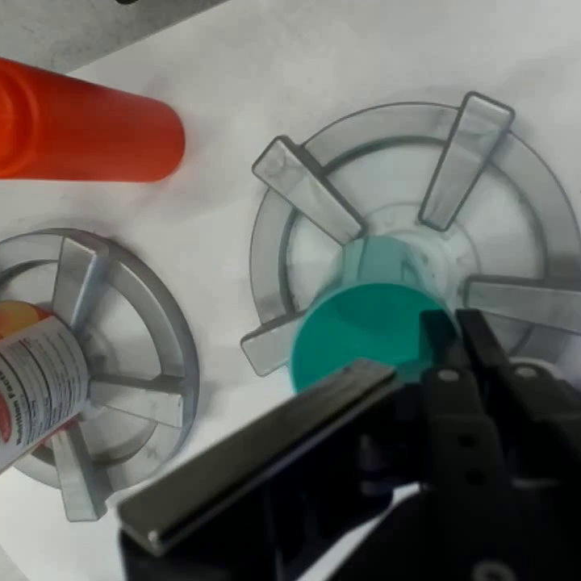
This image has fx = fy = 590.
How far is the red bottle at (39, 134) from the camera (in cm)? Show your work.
True size ≈ 3.4 cm
Edge pixels: (28, 177), (57, 73)
Apparent size = √((57 - 28)² + (177 - 73)²) = 108 px
Distance = focal length · true size / apparent size = 590 · 3.4 / 108 = 18.6 cm
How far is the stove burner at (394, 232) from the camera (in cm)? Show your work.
True size ≈ 12.7 cm
Edge pixels: (252, 239), (576, 224)
Apparent size = √((576 - 252)² + (239 - 224)²) = 324 px
Distance = focal length · true size / apparent size = 590 · 12.7 / 324 = 23.1 cm
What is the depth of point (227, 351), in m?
0.272
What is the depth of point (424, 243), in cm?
22.9
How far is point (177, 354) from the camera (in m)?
0.264
